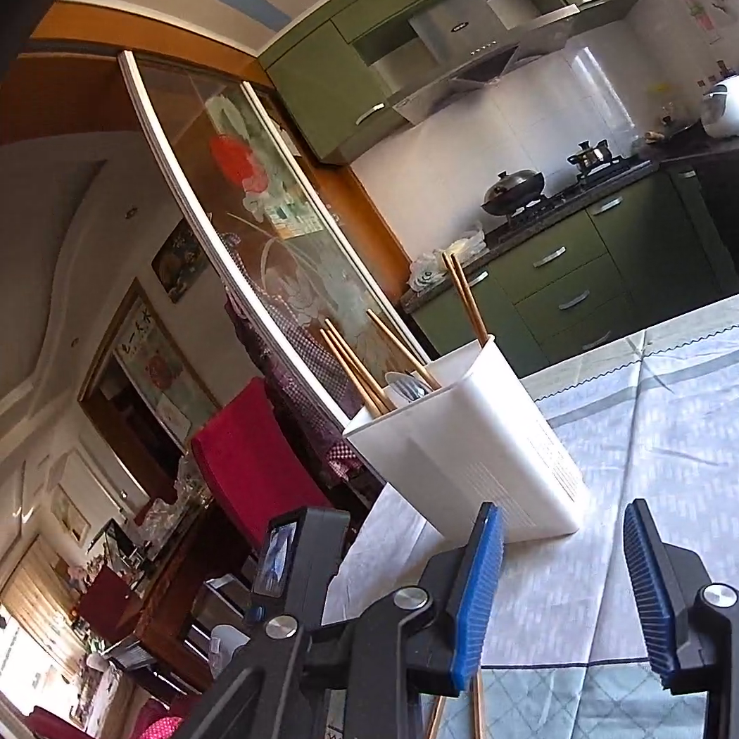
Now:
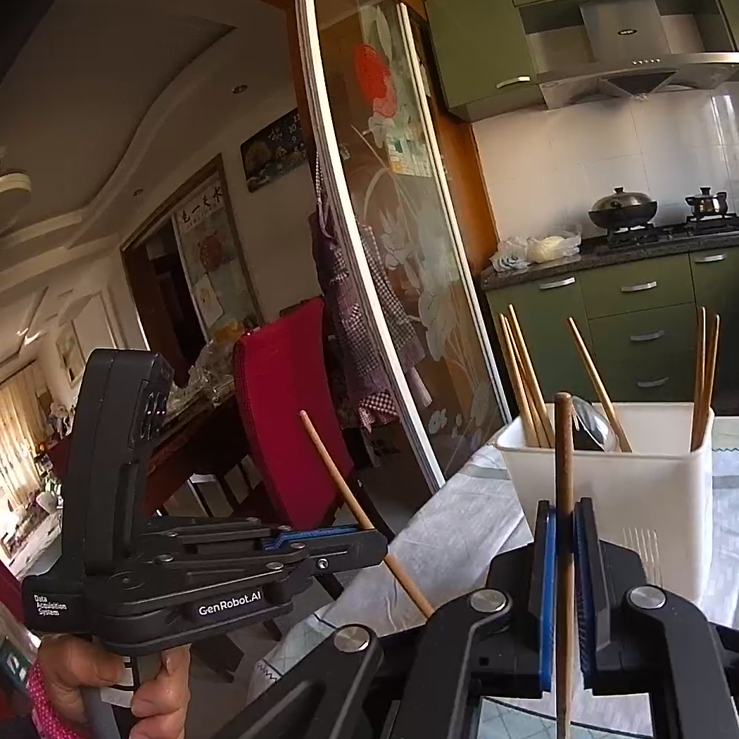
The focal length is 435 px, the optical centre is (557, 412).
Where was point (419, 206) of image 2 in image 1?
[318, 260]
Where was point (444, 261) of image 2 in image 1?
[359, 301]
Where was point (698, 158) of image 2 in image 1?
[570, 117]
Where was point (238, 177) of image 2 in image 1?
[159, 294]
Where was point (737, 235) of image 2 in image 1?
[626, 175]
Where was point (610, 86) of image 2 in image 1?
[462, 82]
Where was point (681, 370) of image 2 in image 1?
[619, 319]
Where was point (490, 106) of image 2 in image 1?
[360, 142]
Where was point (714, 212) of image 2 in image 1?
[600, 162]
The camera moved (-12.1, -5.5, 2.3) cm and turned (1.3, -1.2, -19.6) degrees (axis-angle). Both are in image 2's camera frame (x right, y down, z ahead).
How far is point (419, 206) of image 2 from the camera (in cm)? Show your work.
Match in image 1: (318, 260)
Lens distortion: too large to triangulate
Estimated depth ~ 128.2 cm
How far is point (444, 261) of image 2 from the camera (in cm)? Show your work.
Match in image 1: (359, 301)
Lens distortion: too large to triangulate
Estimated depth ~ 146.5 cm
